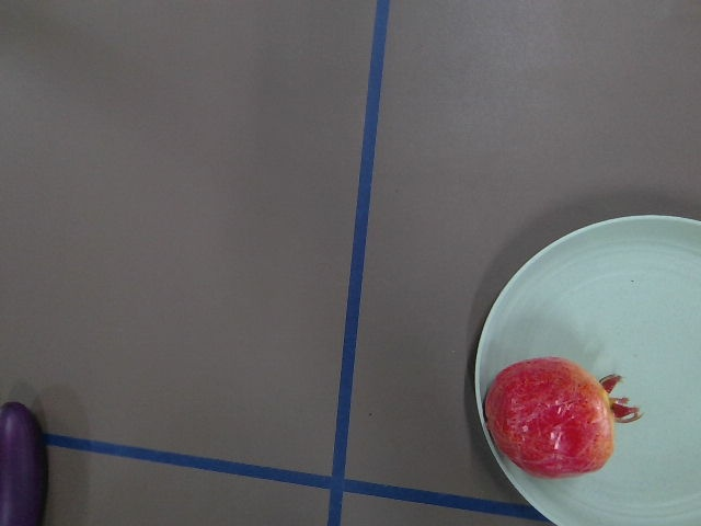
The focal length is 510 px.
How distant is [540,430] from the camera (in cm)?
30.4

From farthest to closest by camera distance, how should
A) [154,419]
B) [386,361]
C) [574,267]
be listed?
[154,419]
[386,361]
[574,267]

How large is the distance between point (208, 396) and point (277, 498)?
9.8 centimetres

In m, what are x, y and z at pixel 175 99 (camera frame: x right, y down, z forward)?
(-0.144, -0.133, 0.416)

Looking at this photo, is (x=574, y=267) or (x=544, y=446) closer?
(x=544, y=446)

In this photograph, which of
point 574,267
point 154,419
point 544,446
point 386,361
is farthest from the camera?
point 154,419

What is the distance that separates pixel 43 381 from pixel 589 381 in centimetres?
42.9

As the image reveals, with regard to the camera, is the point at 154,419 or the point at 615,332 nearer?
the point at 615,332

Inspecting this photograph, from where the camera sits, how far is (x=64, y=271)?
16.87 inches

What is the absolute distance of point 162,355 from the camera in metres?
0.416

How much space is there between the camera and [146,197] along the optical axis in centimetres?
41.9

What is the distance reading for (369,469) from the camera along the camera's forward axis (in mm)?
393

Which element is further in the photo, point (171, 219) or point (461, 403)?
point (171, 219)

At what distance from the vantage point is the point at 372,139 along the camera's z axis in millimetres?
394

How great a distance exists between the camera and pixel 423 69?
1.275 ft

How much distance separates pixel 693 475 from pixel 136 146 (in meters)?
0.491

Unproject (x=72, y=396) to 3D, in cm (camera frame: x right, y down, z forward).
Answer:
(-23.5, 11.4, 42.7)

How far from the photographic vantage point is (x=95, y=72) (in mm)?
426

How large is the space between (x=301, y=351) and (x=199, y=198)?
0.149m

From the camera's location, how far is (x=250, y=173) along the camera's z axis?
40.7cm

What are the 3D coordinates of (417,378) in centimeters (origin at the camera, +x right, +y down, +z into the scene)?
(5.1, 9.0, 38.8)

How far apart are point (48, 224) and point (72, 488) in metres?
0.226

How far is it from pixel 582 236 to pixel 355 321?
0.176 meters
